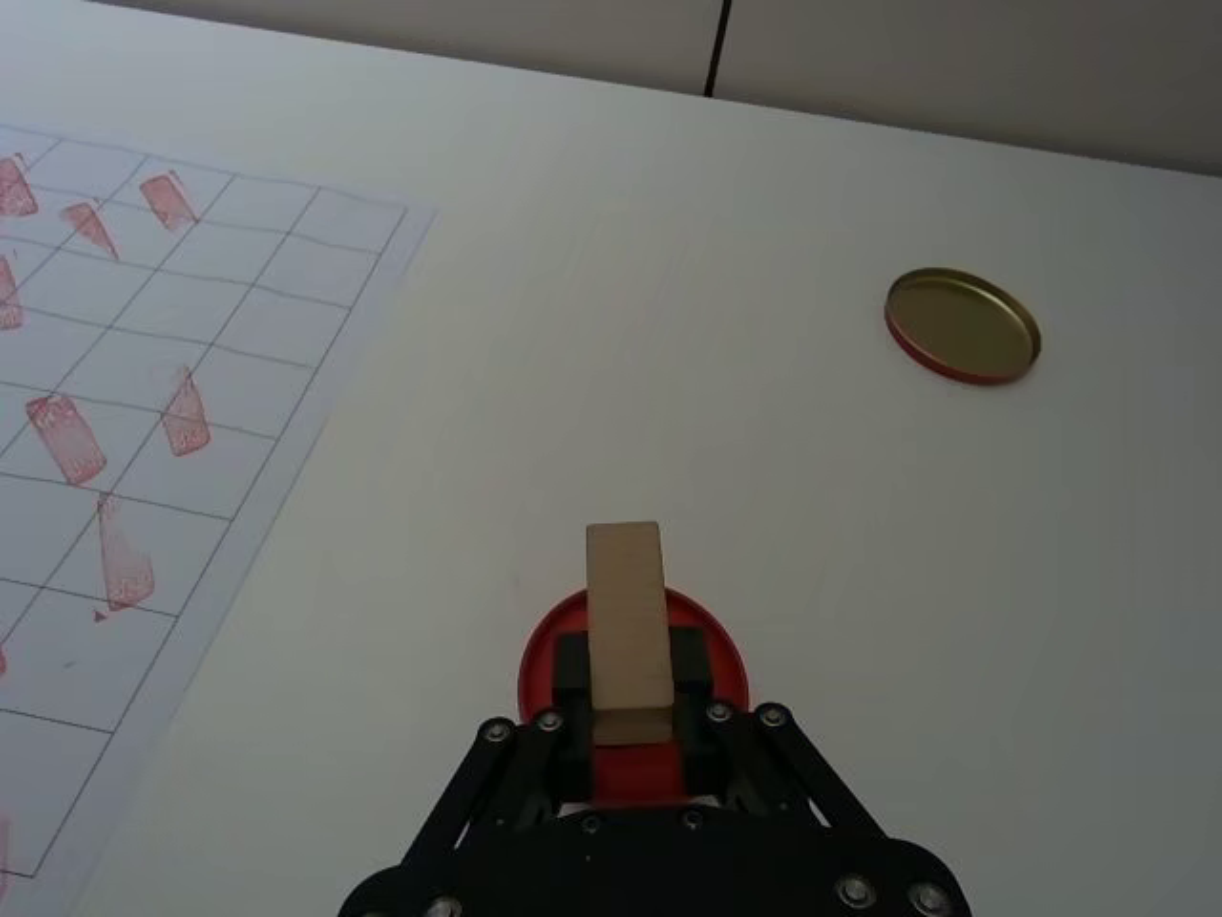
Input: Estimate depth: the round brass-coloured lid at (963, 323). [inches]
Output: 12.3 inches
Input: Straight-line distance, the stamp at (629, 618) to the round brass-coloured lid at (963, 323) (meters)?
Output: 0.224 meters
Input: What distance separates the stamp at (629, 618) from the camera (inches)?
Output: 6.6 inches
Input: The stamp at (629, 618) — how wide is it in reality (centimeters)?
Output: 1.7 centimeters
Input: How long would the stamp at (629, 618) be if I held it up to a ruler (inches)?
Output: 1.9 inches
